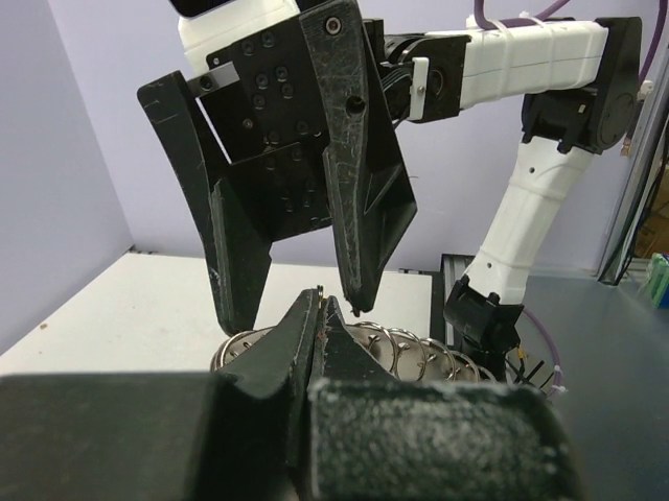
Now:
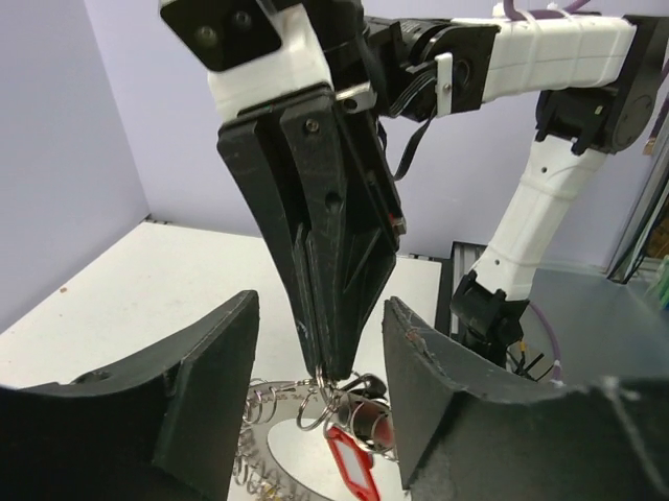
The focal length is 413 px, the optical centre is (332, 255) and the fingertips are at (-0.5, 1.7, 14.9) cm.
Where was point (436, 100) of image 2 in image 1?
[409, 102]
